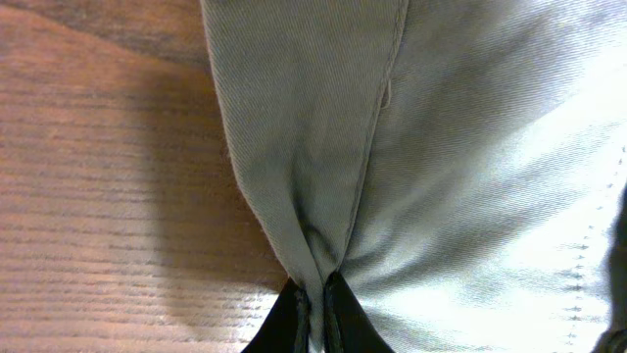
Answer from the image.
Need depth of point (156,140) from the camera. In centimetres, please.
About 8.4 cm
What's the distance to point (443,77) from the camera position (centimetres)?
About 8.2 cm
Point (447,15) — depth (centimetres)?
About 7.8 cm
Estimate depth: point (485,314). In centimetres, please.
About 10.8 cm
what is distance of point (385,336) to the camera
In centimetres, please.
About 10.5 cm
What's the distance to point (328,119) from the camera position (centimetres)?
About 8.2 cm
